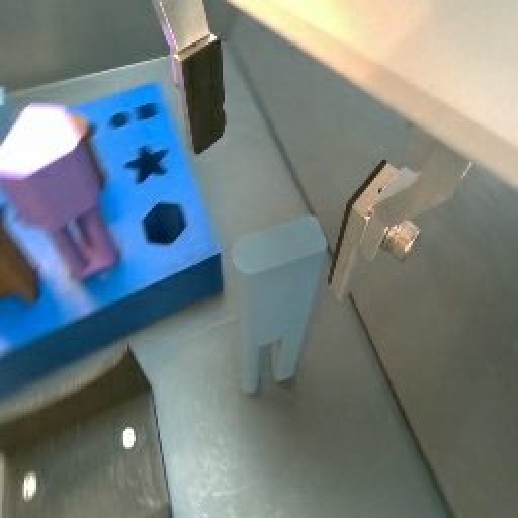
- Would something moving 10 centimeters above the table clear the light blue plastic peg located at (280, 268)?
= No.
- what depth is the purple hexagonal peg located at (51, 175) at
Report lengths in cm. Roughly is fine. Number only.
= 20
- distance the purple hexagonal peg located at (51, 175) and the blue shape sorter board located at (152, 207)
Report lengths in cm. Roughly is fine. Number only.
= 12
